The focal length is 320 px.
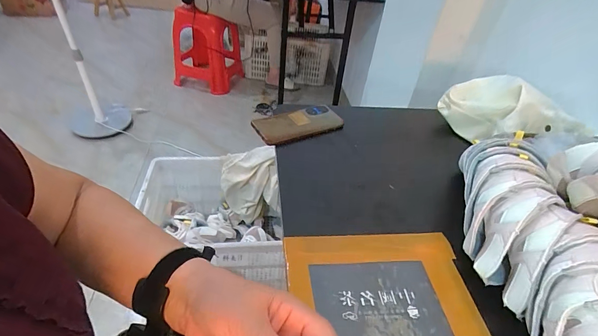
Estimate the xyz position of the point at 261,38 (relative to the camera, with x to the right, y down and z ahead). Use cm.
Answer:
(-23.1, -79.5, 197.7)

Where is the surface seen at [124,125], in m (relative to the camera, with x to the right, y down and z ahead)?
(-0.961, -0.236, 1.775)

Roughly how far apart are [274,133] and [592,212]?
16.95 inches

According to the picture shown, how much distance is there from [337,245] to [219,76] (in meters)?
1.739

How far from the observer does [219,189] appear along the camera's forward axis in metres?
1.209

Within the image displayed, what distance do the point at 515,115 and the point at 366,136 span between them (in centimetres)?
25.6

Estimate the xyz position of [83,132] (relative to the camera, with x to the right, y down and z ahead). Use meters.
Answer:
(-1.161, -0.189, 1.739)

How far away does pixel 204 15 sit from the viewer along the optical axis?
1.774 meters

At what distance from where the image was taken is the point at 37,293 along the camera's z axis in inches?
8.54

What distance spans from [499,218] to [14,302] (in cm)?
43.9

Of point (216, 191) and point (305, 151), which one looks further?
point (216, 191)

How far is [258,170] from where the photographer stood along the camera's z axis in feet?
3.787

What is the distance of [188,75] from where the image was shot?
209.9 centimetres

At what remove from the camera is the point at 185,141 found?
1709mm

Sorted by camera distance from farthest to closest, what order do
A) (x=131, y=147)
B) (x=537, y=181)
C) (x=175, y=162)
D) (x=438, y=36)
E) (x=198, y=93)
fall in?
1. (x=198, y=93)
2. (x=131, y=147)
3. (x=175, y=162)
4. (x=438, y=36)
5. (x=537, y=181)

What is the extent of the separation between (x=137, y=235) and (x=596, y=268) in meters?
0.425

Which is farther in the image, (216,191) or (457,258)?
(216,191)

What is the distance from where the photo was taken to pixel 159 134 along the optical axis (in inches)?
68.38

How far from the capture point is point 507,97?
63.0 centimetres

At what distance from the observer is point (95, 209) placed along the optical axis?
336mm

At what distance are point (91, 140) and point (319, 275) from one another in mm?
1806

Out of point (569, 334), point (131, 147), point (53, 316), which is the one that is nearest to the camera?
point (53, 316)

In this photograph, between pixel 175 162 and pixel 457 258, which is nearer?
pixel 457 258
